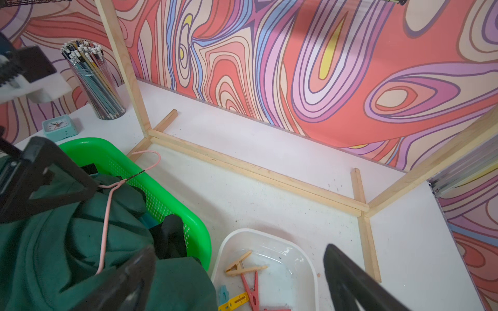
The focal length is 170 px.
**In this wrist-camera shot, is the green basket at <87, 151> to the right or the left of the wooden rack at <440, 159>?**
left

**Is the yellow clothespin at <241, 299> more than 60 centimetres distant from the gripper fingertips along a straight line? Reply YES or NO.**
NO

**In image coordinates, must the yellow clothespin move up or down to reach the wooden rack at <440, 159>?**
up

